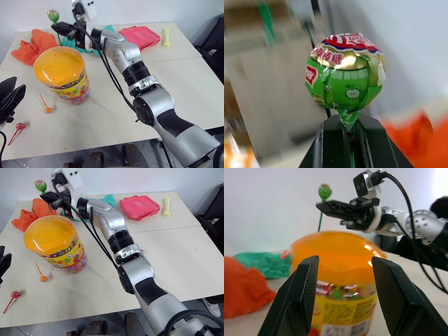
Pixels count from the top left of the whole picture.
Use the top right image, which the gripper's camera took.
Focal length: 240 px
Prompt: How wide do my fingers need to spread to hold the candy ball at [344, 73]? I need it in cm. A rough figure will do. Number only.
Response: 3

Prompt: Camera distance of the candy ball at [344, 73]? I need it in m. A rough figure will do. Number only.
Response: 0.07

